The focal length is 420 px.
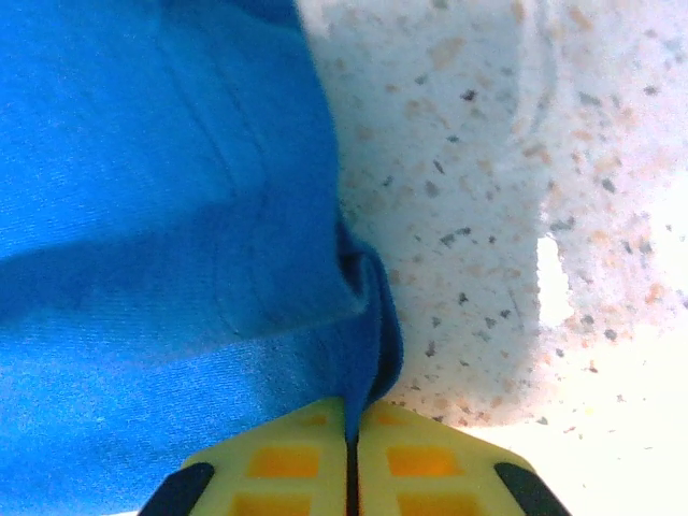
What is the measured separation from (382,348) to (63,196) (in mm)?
67

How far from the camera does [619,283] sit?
7.3 centimetres

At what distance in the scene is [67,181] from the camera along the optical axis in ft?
0.25

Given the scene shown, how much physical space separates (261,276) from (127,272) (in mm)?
27

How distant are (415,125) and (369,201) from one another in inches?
0.58

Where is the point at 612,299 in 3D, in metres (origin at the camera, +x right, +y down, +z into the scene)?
(0.048, 0.007, 0.075)

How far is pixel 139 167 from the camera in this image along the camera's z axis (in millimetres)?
75

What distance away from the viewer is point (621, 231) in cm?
7.0

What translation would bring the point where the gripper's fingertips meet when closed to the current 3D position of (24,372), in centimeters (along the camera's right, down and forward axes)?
(-7.4, -1.0, 0.1)

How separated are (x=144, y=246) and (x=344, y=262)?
0.04 m

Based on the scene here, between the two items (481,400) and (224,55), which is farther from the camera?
(481,400)

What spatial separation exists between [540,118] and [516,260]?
0.94 inches

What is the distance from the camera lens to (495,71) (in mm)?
63

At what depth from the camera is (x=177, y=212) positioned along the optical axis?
0.253 ft

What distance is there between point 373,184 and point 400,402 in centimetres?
4.8

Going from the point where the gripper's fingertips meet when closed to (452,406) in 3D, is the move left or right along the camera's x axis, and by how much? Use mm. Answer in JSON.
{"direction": "right", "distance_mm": 21}

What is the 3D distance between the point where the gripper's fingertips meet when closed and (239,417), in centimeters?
2.6

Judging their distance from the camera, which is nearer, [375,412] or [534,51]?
[534,51]

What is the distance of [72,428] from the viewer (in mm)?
102

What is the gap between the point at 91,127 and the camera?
7.2cm

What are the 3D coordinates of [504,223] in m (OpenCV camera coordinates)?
(0.027, -0.007, 0.072)

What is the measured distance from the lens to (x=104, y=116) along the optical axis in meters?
0.07

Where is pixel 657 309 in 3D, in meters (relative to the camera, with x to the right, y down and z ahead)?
(0.055, 0.008, 0.074)
